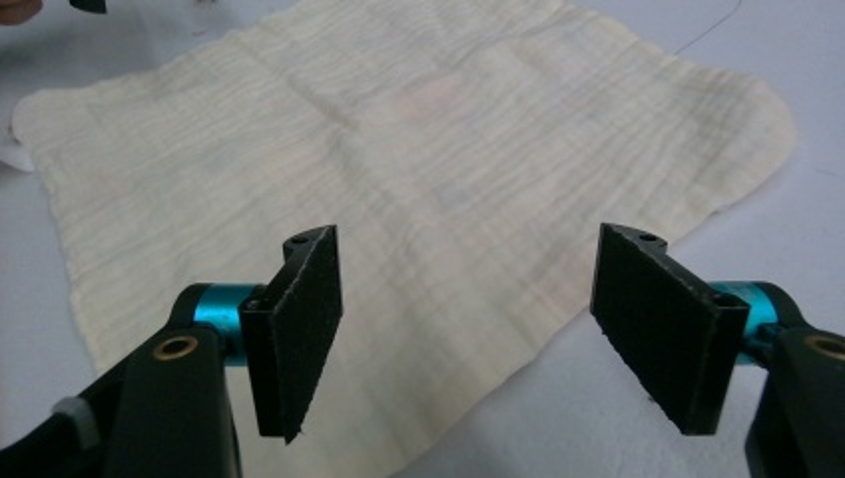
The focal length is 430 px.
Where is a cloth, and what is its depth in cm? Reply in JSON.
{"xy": [399, 150], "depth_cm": 20.7}
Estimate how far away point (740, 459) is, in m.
0.117
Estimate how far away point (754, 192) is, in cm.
16.7
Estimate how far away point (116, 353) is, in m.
0.163
